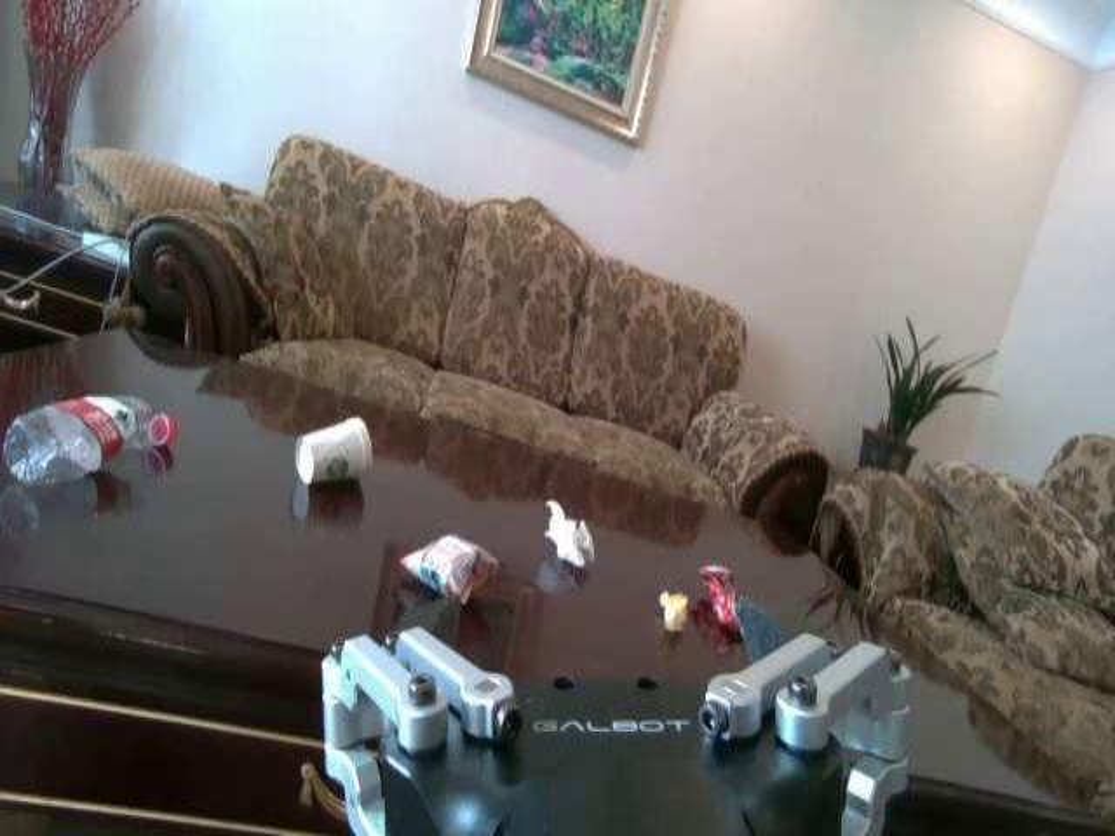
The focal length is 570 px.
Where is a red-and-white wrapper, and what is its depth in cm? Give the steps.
Pixel: (455, 566)
Edges: (432, 544), (476, 588)
Size in the image = √((476 - 432)² + (588 - 544)²) = 62 px
Physical size ≈ 7.7 cm
Distance from the camera = focal length × physical size / size in the image = 570 × 7.7 / 62 = 70.8 cm
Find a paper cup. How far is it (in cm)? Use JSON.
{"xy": [331, 453], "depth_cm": 87.5}
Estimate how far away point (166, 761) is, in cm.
60.4
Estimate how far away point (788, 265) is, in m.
2.839
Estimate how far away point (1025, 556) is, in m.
1.536
